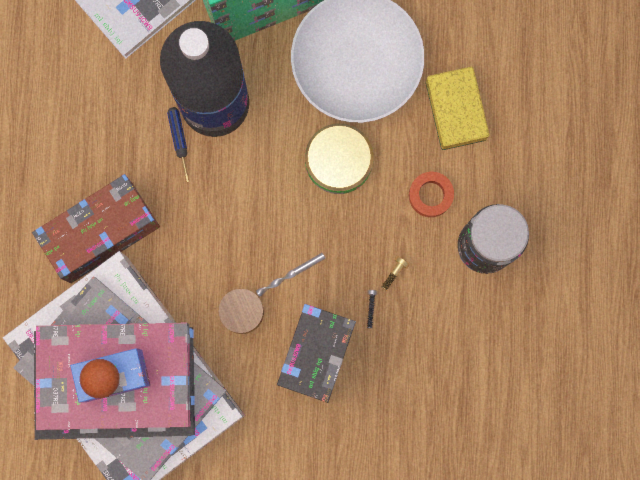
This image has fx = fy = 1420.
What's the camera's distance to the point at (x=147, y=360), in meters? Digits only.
1.61
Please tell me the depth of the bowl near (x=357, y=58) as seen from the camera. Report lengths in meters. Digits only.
1.80
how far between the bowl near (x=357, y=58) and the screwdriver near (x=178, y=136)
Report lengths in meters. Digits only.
0.25
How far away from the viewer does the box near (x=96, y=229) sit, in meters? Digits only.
1.70
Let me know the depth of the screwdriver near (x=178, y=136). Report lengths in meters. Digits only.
1.78
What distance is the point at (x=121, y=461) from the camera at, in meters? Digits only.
1.65
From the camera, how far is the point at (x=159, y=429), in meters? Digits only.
1.63
